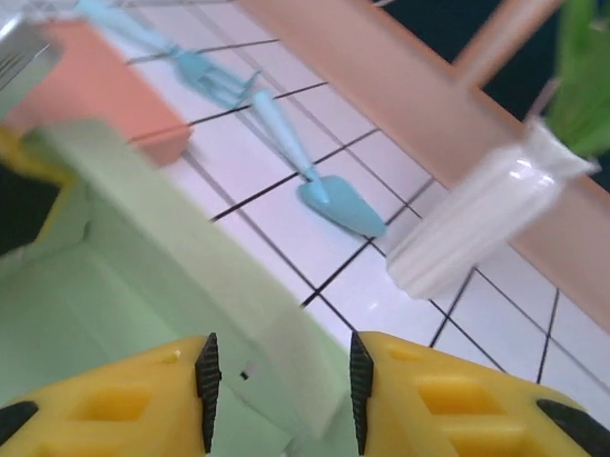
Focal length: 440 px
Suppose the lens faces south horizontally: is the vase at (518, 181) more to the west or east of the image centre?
west
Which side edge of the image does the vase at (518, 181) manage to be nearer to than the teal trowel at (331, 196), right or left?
right
